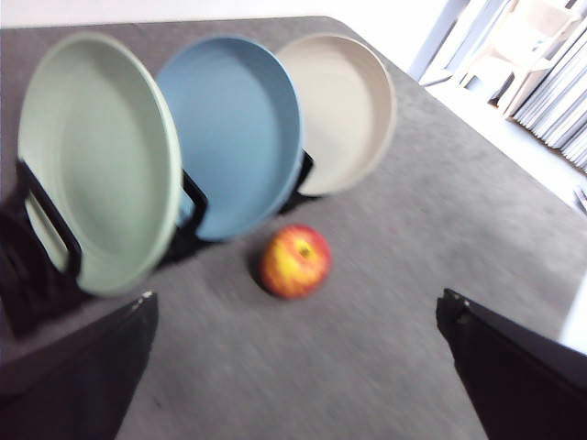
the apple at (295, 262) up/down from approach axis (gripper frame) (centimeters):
11 down
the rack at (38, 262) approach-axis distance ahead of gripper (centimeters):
21
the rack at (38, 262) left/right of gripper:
left
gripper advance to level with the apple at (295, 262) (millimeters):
254
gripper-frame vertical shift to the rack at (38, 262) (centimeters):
9 down
